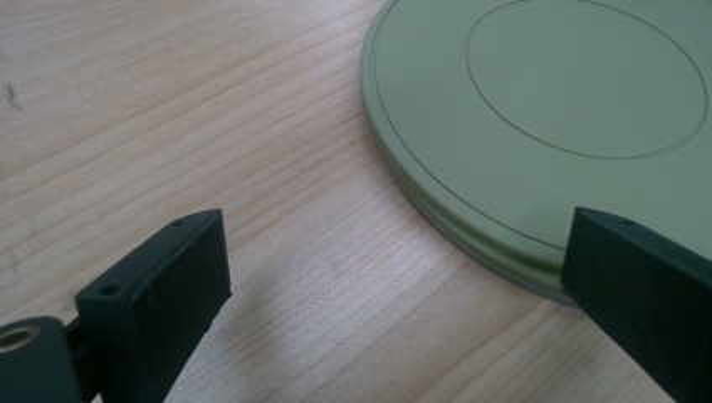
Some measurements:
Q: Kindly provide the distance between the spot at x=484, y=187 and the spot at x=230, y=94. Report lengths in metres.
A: Approximately 0.109m.
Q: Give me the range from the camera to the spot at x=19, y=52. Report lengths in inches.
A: Approximately 6.4in.
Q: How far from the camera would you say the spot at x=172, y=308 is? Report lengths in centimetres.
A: Approximately 6.5cm.
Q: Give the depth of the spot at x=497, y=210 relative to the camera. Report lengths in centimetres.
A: Approximately 9.8cm.
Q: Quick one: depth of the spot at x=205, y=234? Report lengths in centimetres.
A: Approximately 7.6cm.
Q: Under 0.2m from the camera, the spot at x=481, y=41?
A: Yes.
